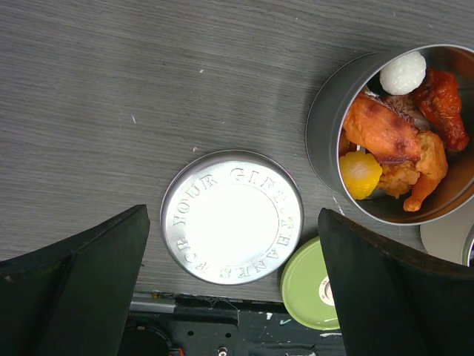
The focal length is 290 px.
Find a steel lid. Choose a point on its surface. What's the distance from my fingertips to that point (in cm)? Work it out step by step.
Where the fingertips would meet: pixel (232, 212), depth ≈ 14.9 cm
Steel lid: pixel (232, 205), depth ≈ 25.8 cm
Forward = object depth - fingertip depth = 25.8 - 14.9 = 10.9 cm
Right of the fingertips ≈ -0.1 cm
Down from the fingertips ≈ 0.7 cm
Straight-line distance = √(forward² + right² + down²) = √(10.9² + (-0.1)² + 0.7²) = 10.9 cm
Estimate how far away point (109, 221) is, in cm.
11.6
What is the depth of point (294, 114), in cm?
25.6
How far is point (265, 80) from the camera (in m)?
0.244
